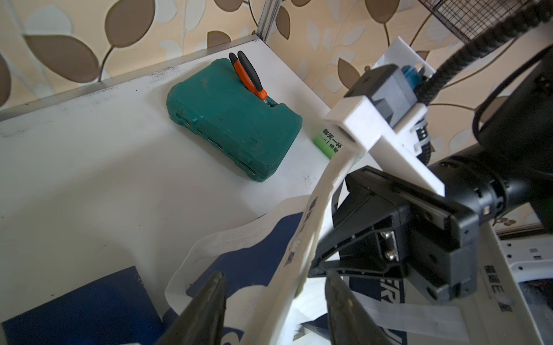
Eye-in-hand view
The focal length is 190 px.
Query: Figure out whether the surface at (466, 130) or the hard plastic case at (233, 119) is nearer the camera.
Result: Going with the hard plastic case at (233, 119).
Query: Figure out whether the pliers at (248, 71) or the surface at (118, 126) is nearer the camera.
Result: Going with the surface at (118, 126).
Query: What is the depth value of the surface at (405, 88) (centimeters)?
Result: That's 12.9 cm.
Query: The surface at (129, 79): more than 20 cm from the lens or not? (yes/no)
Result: yes
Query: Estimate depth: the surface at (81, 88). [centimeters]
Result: Its depth is about 34.7 cm.
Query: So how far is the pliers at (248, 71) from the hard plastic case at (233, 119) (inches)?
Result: That's roughly 4.1 in.
